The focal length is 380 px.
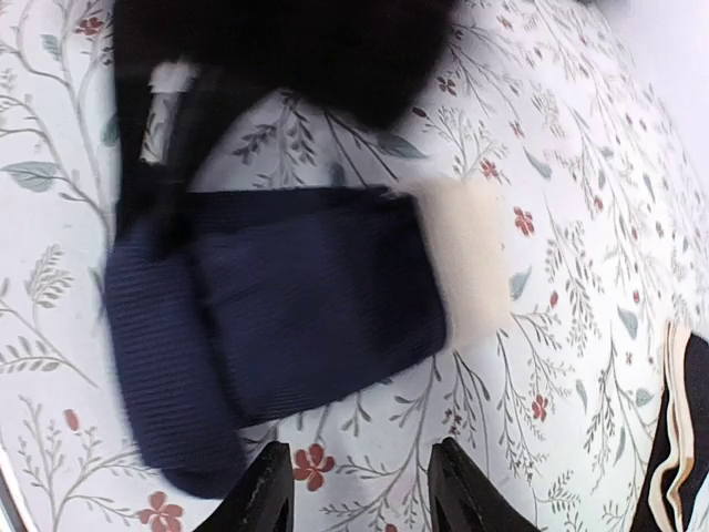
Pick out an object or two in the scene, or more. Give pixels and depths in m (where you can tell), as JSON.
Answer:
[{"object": "cream band", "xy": [465, 261]}, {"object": "underwear", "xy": [288, 305], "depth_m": 0.124}]

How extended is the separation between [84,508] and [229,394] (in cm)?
8.3

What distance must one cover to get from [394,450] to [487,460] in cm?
5.2

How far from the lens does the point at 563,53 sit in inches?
11.44

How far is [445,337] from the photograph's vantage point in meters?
0.154

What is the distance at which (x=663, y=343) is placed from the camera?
0.235m

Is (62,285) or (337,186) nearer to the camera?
(62,285)

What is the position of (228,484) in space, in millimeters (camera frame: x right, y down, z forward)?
(-38, 66, 94)

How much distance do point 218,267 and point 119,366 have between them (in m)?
0.045

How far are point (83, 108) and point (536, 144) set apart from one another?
26.5cm

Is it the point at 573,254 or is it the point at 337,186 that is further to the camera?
the point at 573,254

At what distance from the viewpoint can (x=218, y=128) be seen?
0.095 meters

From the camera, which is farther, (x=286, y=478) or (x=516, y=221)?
(x=516, y=221)

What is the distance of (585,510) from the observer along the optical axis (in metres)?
0.171

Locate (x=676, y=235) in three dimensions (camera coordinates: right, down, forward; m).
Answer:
(0.327, -0.028, 0.288)

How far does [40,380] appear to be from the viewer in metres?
0.103

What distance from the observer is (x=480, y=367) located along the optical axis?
168mm

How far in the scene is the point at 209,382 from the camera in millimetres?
101
